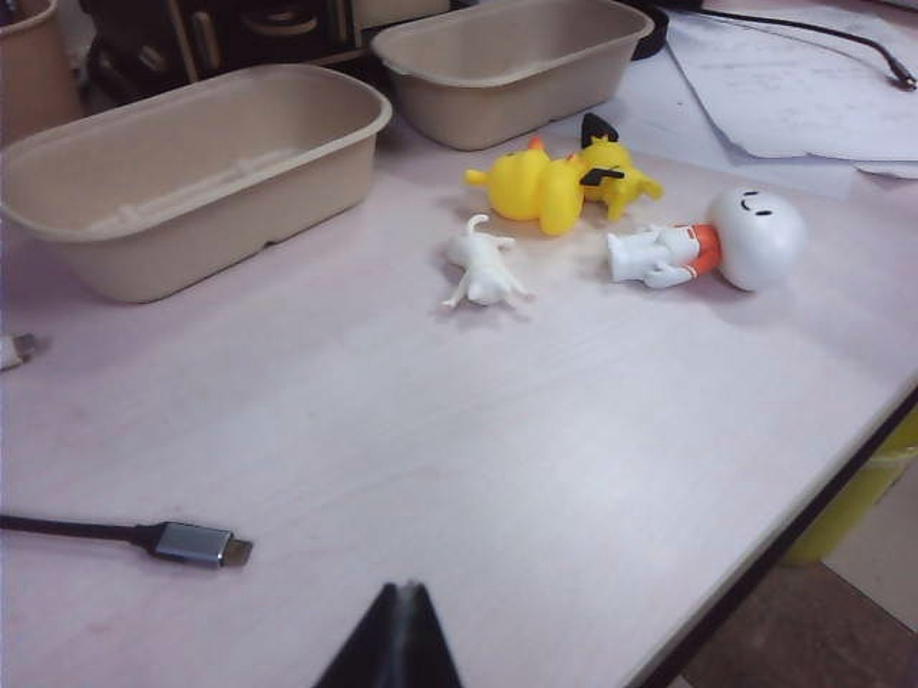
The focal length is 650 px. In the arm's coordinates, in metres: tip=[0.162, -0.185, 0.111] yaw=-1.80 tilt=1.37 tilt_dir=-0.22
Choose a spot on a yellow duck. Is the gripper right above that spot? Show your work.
Yellow duck: pixel (531, 185)
Spot straight below the gripper: below the picture
Offset right in the picture: about 0.035 m
Offset up in the picture: about 0.256 m
Picture right, in the arm's axes = (cos(yaw), sin(yaw)) = (cos(-1.80), sin(-1.80)) = (-0.227, -0.974)
Picture up, in the arm's axes = (-sin(yaw), cos(yaw)) = (0.974, -0.227)
Move = offset right * picture right + offset up * picture up = 0.035 * (-0.227, -0.974) + 0.256 * (0.974, -0.227) = (0.241, -0.092) m
Goal = tip + move = (0.162, -0.185) + (0.241, -0.092) = (0.403, -0.277) m
Distance to move = sqrt(0.241^2 + (-0.092)^2) = 0.258 m
Lined up (within 0.02 m)? 0.258 >= 0.02, so no
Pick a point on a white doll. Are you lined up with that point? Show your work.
White doll: pixel (485, 283)
Spot straight below the gripper: below the picture
Offset right in the picture: about 0.012 m
Offset up in the picture: about 0.200 m
Picture right, in the arm's axes = (cos(yaw), sin(yaw)) = (cos(-1.80), sin(-1.80)) = (-0.227, -0.974)
Picture up, in the arm's axes = (-sin(yaw), cos(yaw)) = (0.974, -0.227)
Move = offset right * picture right + offset up * picture up = 0.012 * (-0.227, -0.974) + 0.200 * (0.974, -0.227) = (0.192, -0.057) m
Goal = tip + move = (0.162, -0.185) + (0.192, -0.057) = (0.354, -0.242) m
Distance to move = sqrt(0.192^2 + (-0.057)^2) = 0.200 m
Lined up (within 0.02 m)? 0.200 >= 0.02, so no
